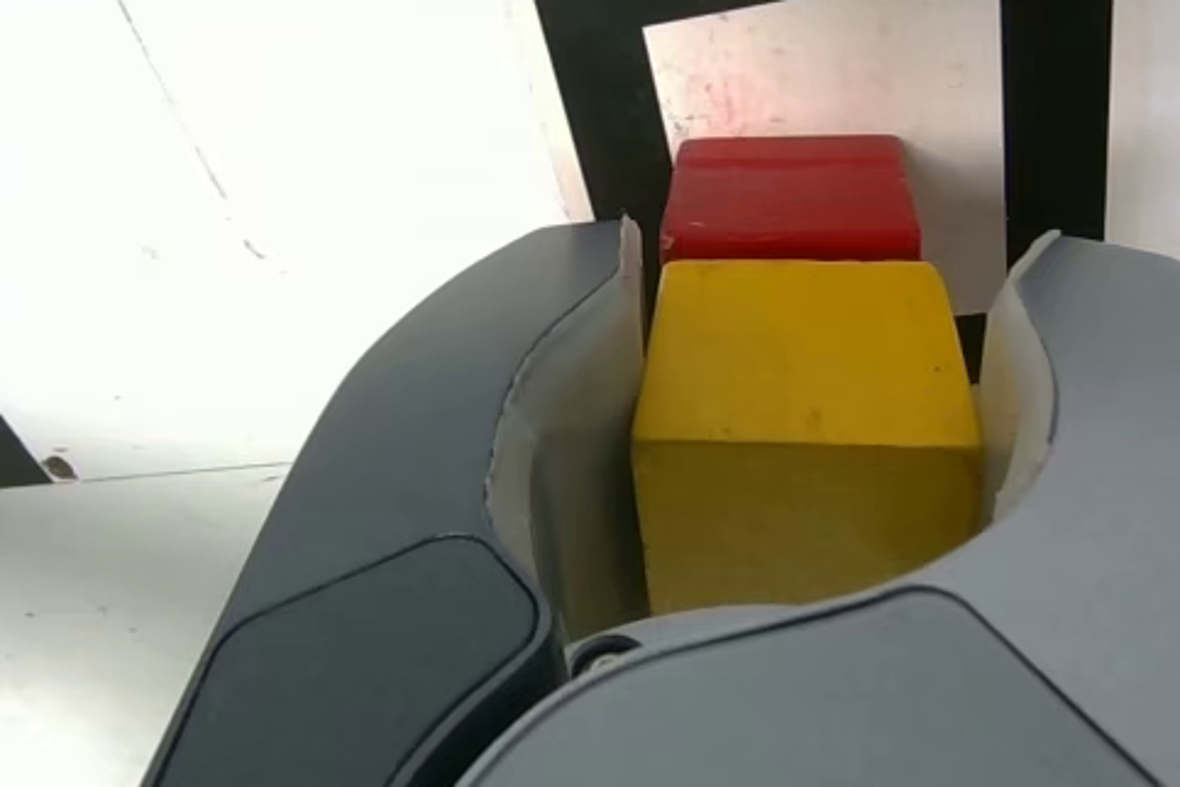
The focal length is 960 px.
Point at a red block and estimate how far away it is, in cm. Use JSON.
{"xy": [751, 196], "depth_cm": 15.8}
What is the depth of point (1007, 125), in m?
0.17
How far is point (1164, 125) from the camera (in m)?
0.17
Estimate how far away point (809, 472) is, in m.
0.11
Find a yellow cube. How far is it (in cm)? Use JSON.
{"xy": [804, 421], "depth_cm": 11.0}
